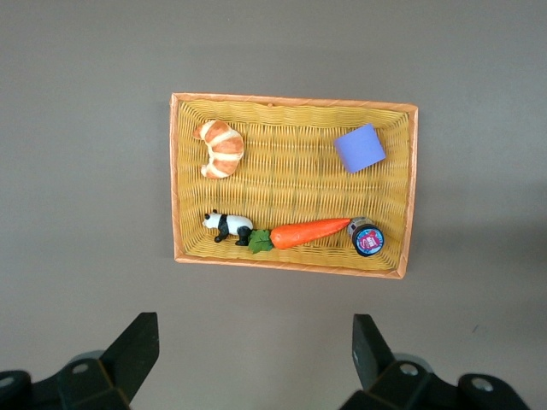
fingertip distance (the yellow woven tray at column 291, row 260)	0.42 metres
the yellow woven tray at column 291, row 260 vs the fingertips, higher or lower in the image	higher
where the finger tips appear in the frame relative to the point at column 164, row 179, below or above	below
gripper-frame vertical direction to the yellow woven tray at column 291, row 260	down
